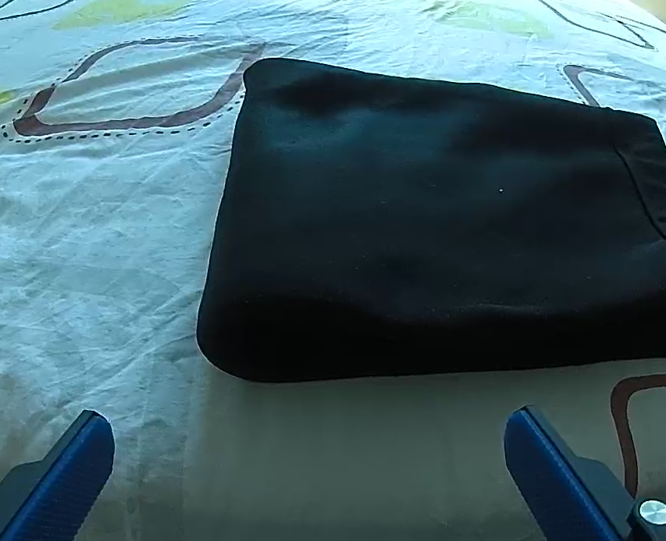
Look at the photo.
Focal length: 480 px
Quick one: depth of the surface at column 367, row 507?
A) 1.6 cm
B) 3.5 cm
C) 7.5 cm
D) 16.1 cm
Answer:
D
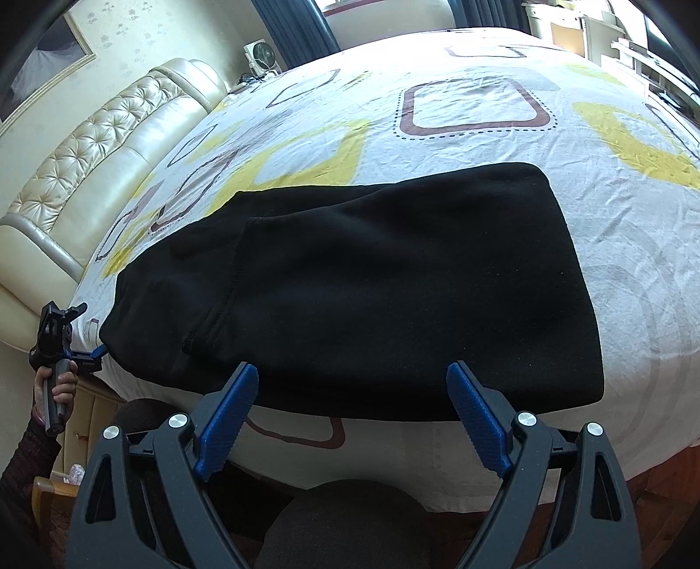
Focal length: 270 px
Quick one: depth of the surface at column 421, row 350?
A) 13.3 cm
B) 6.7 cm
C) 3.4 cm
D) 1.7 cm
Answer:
A
